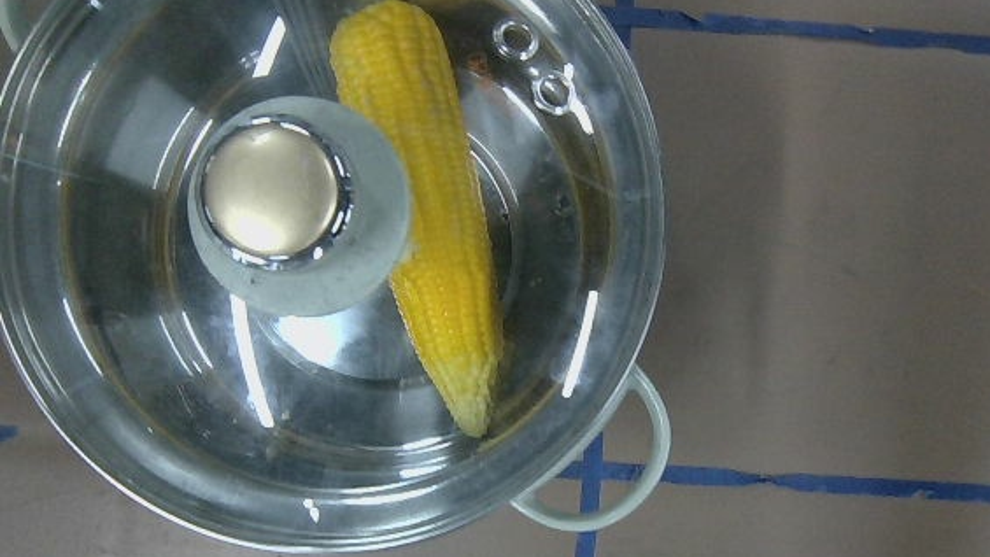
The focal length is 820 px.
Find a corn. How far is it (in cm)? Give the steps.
Position in the image: (391, 62)
Endpoints: (374, 5), (488, 420)
Size in pixels = sqrt((488 - 374)^2 + (420 - 5)^2) = 430 px
True size ≈ 17.3 cm
Distance = focal length * true size / size in pixels = 820 * 17.3 / 430 = 33.0 cm
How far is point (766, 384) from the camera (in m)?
0.432
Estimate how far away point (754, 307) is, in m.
0.430
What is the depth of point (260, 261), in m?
0.227
